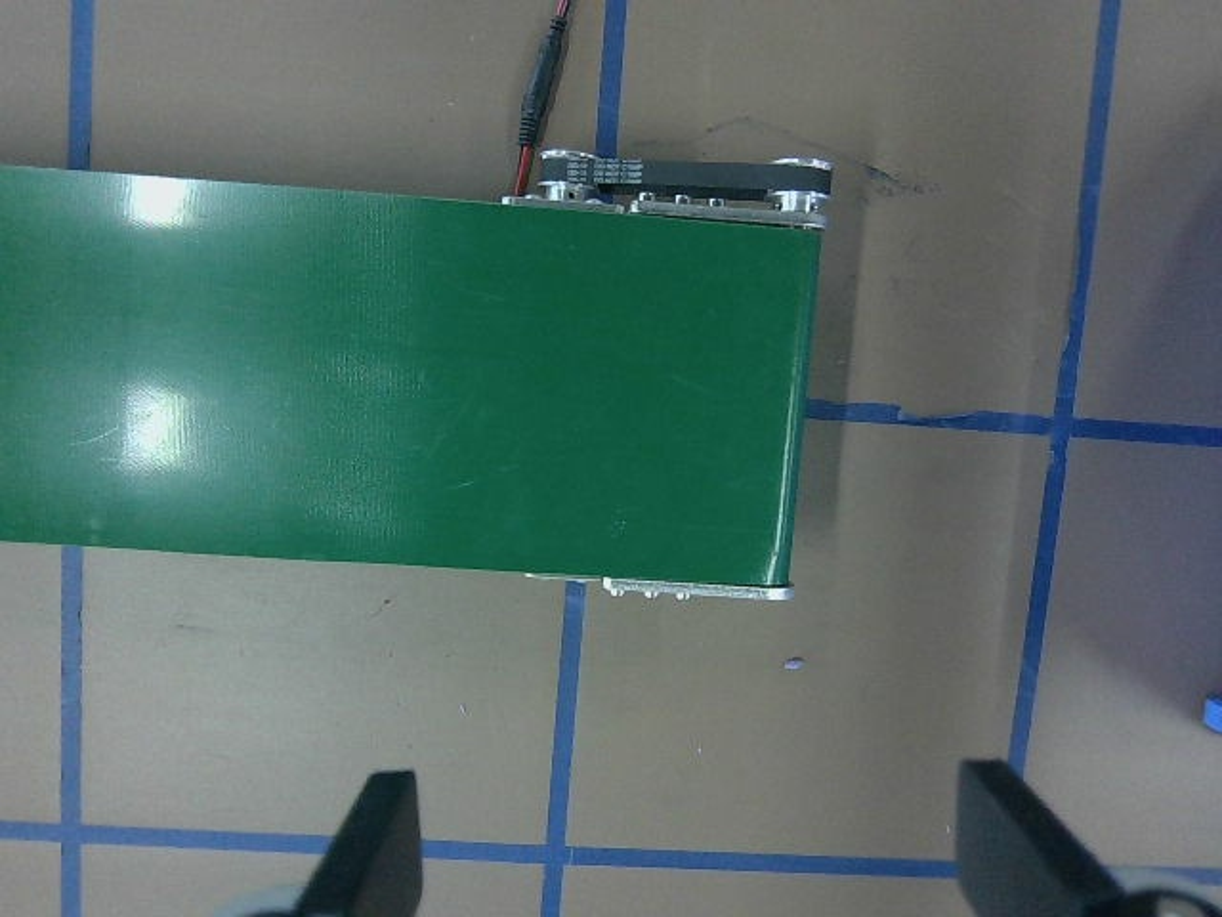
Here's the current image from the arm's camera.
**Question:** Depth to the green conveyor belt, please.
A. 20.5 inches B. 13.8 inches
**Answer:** B

